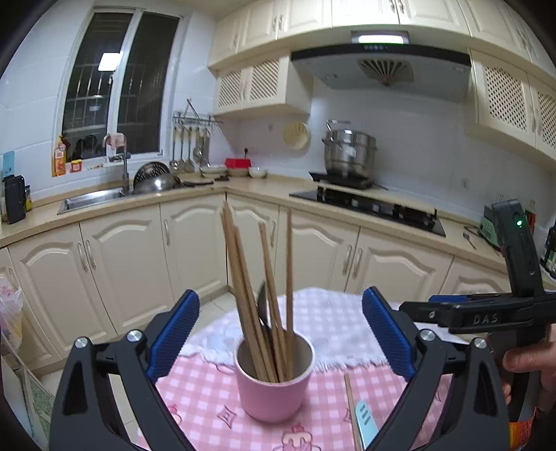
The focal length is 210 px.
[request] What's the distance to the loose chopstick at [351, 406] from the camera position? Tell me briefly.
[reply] The loose chopstick at [351, 406] sits about 8.0 inches away.
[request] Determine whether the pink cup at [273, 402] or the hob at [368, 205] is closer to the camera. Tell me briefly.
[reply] The pink cup sits closer.
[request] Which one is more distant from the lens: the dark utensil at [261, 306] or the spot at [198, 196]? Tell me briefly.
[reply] The spot at [198, 196] lies farther out.
